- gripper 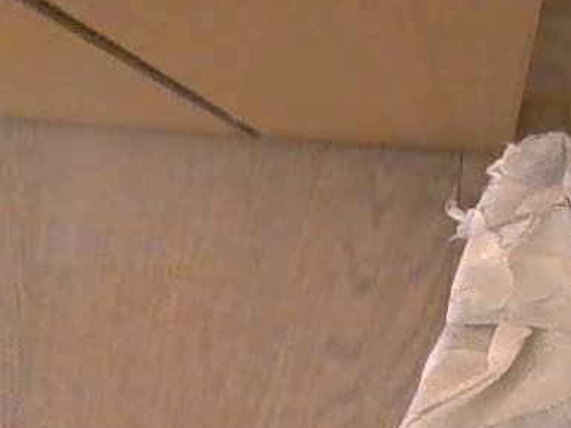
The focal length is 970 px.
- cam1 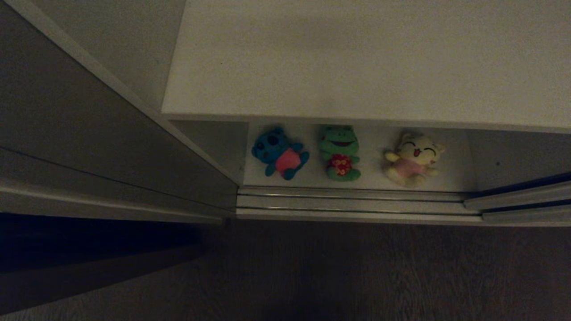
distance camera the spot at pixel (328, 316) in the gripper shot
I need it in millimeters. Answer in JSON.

{"value_mm": 599}

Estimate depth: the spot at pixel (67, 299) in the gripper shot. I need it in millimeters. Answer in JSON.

{"value_mm": 633}

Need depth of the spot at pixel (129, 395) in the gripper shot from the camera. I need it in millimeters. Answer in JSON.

{"value_mm": 621}

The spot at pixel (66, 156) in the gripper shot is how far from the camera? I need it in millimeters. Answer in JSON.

{"value_mm": 639}

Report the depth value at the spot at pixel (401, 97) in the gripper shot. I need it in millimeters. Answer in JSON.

{"value_mm": 412}

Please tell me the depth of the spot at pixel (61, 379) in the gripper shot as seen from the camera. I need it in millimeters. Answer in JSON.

{"value_mm": 630}

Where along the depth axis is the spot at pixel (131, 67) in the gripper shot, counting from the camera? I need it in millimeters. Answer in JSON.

{"value_mm": 398}

